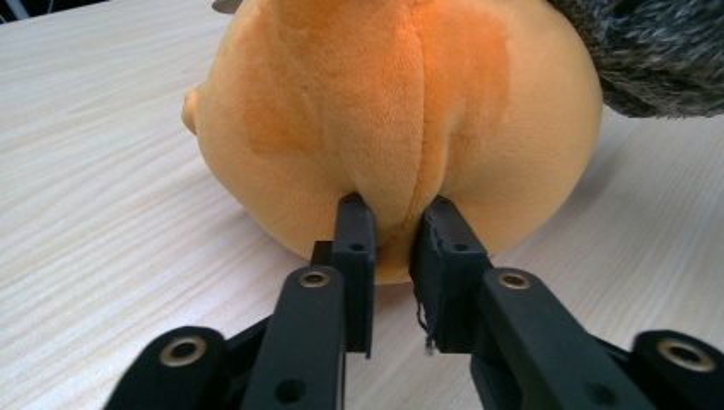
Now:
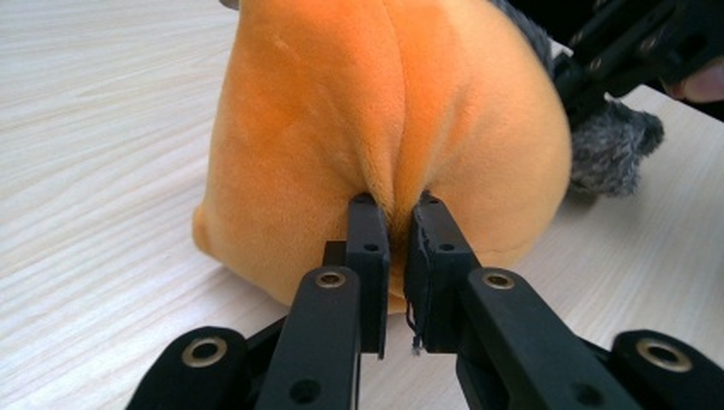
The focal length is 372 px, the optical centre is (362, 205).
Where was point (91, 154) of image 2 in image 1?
[80, 169]
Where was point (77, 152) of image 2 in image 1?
[67, 168]
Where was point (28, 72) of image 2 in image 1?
[24, 96]
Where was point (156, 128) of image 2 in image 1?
[145, 137]
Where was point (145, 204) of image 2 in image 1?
[132, 213]
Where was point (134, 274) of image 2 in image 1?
[117, 286]
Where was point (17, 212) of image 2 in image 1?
[5, 232]
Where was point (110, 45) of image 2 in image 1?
[103, 61]
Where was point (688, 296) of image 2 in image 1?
out of view
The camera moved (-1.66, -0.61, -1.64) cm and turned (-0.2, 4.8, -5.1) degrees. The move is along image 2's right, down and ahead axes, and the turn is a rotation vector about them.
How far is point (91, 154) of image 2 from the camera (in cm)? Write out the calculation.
In image 1: (80, 169)
Lens distortion: small
Corrected for the turn = (80, 169) rotated by (0.2, -4.8, 5.1) degrees = (32, 137)
Parallax in x = 32 - 91 = -59 px
Pixels from centre = 32 - 362 = -330 px
Depth = (focal length * move right - pixels from centre * move ahead) / parallax = (372 * (-1.66) - (-330) * (-1.64)) / (-59) = (-617.52 - 541.2) / (-59) = -1158.72 / (-59) = 19.6 cm
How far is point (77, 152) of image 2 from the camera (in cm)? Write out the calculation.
In image 1: (67, 168)
Lens distortion: small
Corrected for the turn = (67, 168) rotated by (0.2, -4.8, 5.1) degrees = (17, 134)
Parallax in x = 17 - 77 = -60 px
Pixels from centre = 17 - 362 = -345 px
Depth = (focal length * move right - pixels from centre * move ahead) / parallax = (372 * (-1.66) - (-345) * (-1.64)) / (-60) = (-617.52 - 565.8) / (-60) = -1183.32 / (-60) = 19.7 cm
